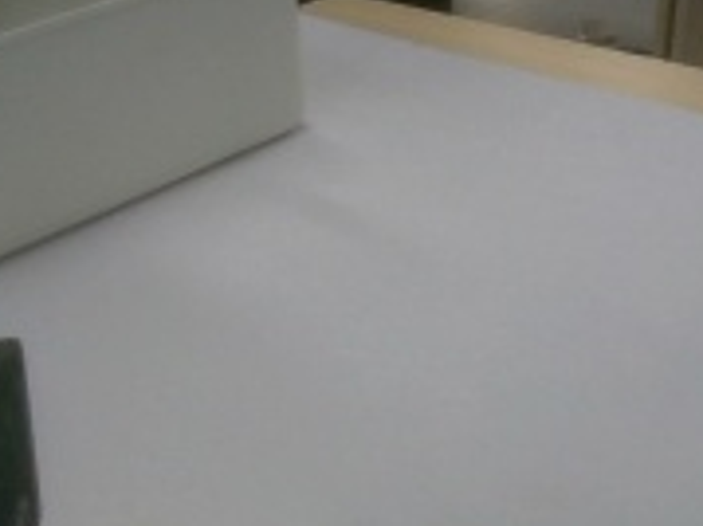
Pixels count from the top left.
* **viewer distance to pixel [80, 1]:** 45 cm
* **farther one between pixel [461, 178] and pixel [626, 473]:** pixel [461, 178]
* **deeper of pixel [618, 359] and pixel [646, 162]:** pixel [646, 162]
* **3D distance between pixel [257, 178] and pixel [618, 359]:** 20 cm
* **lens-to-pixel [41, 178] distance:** 37 cm
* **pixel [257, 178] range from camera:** 41 cm
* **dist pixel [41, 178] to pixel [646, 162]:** 27 cm
